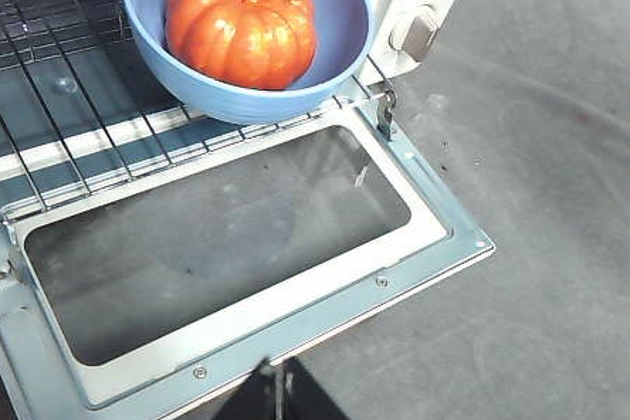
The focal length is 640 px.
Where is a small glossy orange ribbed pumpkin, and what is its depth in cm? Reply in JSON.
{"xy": [239, 17], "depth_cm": 33.6}
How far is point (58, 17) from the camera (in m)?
0.448
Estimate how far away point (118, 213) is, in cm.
41.6
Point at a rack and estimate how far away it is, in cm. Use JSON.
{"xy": [57, 115], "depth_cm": 41.7}
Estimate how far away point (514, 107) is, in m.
0.551
